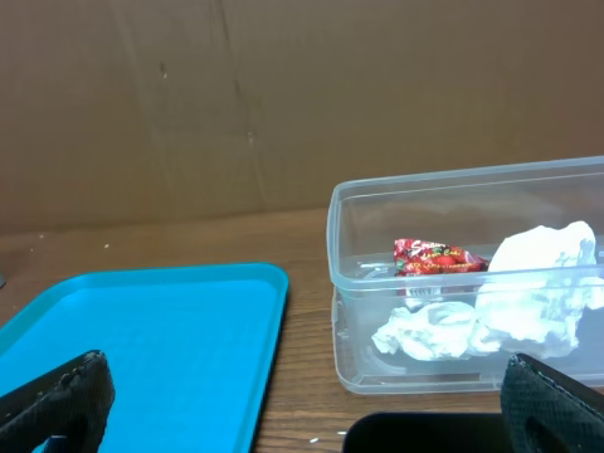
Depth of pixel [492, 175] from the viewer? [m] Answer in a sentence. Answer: Pixel [492, 175] sits about 0.402 m away.
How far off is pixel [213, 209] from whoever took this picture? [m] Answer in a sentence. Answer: I'd say 0.664 m.
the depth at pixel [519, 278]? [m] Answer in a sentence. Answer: It's 0.262 m away.
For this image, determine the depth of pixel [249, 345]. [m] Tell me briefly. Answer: Close to 0.377 m.
